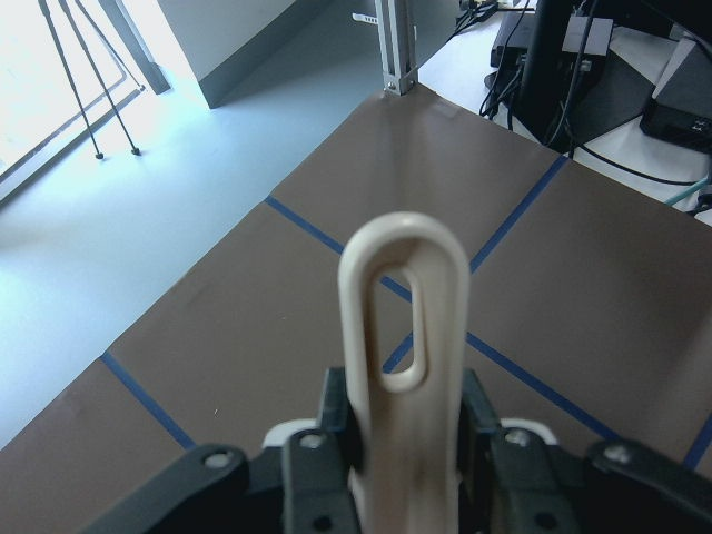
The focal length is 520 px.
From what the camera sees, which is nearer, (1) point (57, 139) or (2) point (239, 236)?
(2) point (239, 236)

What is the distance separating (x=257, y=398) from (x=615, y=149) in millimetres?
512

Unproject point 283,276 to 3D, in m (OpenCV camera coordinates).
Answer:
(-0.085, 0.011, 0.544)

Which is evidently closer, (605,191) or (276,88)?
(605,191)

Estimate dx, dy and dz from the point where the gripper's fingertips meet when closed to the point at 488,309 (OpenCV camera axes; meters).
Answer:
(0.106, 0.003, 0.335)

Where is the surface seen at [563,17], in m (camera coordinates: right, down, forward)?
(0.215, -0.270, 0.563)

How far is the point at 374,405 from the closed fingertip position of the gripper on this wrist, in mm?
14

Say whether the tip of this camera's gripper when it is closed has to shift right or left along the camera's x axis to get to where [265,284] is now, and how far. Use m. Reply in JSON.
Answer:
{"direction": "left", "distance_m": 0.115}

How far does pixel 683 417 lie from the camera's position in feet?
1.387

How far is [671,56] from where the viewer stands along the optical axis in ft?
2.289

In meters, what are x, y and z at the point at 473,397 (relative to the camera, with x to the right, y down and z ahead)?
(0.028, 0.034, 0.134)

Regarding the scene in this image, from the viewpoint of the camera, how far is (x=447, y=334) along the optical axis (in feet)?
0.450

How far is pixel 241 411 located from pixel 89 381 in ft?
0.544

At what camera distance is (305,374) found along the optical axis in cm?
48.9

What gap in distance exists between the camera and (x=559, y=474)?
9.2 centimetres

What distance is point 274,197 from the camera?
59.5 centimetres

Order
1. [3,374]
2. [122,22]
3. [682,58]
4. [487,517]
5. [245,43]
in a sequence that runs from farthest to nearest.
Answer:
[245,43], [122,22], [3,374], [682,58], [487,517]

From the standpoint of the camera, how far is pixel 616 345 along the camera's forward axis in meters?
0.460

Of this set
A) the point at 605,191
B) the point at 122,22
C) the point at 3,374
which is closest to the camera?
the point at 605,191

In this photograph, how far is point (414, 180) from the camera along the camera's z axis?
57.9 centimetres

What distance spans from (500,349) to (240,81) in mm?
1707

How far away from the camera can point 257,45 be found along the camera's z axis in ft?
6.094

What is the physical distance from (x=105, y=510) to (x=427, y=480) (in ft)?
1.370

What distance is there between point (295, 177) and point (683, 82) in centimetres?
47.3

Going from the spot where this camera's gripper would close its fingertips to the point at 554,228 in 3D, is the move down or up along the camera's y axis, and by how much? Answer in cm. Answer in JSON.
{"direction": "up", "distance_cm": 7.6}

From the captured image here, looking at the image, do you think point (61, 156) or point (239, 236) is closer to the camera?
point (239, 236)

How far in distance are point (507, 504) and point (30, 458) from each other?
0.545m
